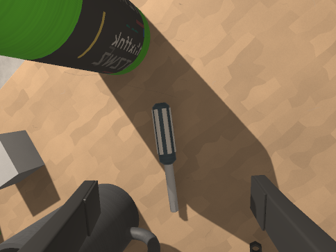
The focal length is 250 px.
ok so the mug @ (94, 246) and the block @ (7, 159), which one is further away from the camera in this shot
The block
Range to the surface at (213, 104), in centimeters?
Around 21.9 centimeters
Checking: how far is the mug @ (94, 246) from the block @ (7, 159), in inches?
Around 5.0 inches
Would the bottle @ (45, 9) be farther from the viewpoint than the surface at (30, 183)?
Nope
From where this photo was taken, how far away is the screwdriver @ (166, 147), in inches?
Around 8.6 inches
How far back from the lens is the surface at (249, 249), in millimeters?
Around 225 millimeters
